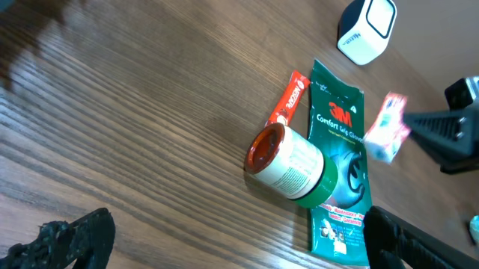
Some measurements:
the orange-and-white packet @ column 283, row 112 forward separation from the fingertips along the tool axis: 0.238 m
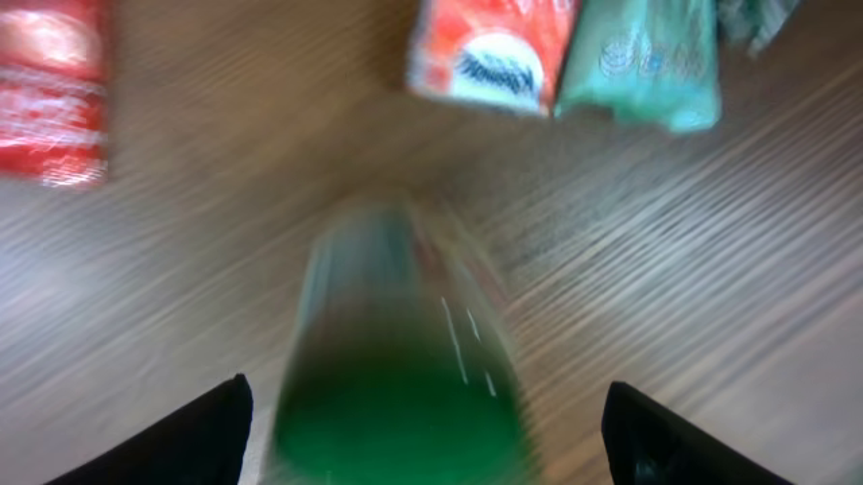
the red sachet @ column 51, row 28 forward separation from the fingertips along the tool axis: 0.093 m
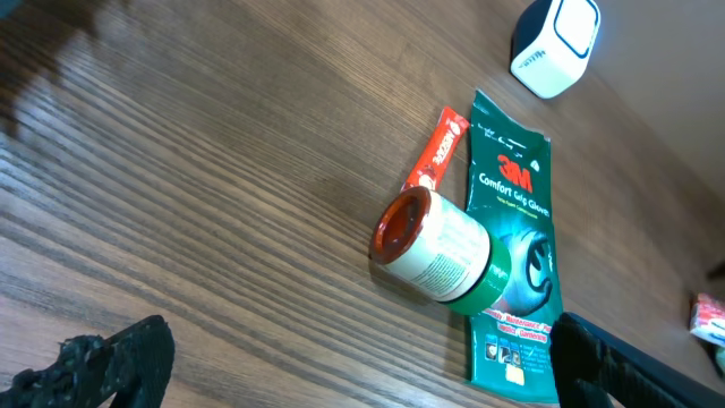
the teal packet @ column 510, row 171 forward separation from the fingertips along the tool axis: 0.295 m
